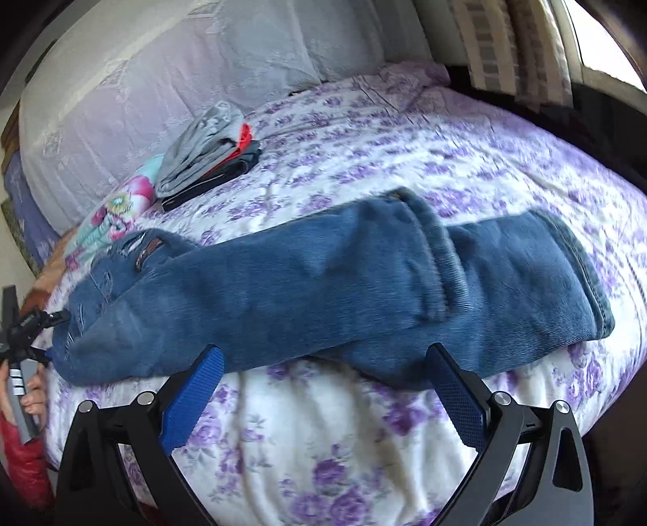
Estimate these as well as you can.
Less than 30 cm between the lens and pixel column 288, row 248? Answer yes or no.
yes

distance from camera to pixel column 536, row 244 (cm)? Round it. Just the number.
11

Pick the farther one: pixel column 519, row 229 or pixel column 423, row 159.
pixel column 423, row 159

